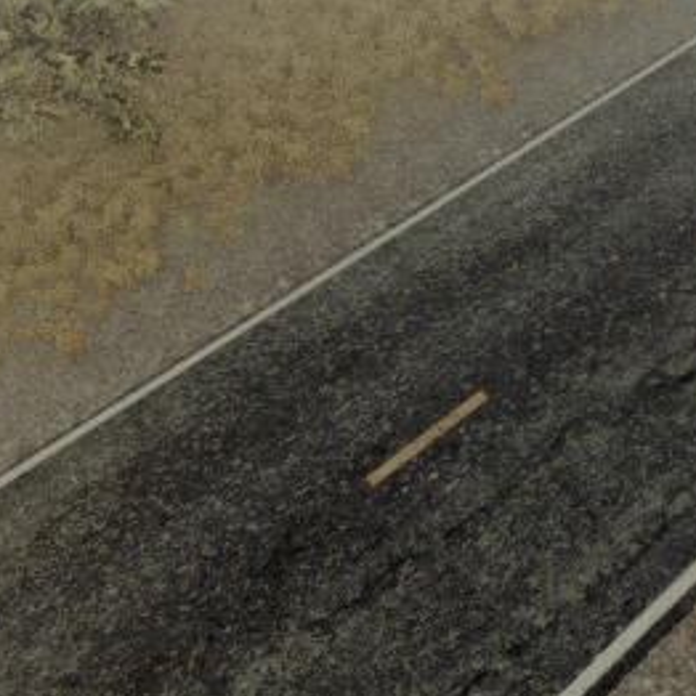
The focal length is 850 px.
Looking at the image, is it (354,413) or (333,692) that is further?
(354,413)

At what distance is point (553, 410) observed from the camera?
12768 millimetres

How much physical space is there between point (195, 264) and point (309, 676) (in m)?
7.53

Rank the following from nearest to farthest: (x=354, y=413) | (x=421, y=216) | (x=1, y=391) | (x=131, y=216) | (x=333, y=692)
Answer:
1. (x=333, y=692)
2. (x=354, y=413)
3. (x=1, y=391)
4. (x=421, y=216)
5. (x=131, y=216)

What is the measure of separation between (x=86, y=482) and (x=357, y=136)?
336 inches

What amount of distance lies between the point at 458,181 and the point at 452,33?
201 inches

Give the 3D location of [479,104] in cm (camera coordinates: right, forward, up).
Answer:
(279, 1744, 520)

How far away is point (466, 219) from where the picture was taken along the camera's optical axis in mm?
15280

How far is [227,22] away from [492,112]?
7.24m

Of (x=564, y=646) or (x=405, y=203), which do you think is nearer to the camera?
(x=564, y=646)

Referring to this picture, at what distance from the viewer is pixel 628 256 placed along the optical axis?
1432cm

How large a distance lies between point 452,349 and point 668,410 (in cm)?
329

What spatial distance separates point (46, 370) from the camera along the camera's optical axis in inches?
568

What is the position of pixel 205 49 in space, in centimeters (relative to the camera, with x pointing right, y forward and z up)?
(-338, 1958, 720)

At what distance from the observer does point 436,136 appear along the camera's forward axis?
1697cm

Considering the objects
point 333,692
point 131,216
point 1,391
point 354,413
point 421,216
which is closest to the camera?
point 333,692

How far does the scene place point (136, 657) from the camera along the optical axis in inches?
444

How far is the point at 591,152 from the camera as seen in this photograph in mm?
15977

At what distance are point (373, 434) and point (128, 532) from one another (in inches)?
146

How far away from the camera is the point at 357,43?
63.1 feet

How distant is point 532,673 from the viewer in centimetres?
1084

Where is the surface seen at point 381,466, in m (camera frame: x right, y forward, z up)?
(0.49, 12.50, -1.61)

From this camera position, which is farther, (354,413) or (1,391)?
(1,391)
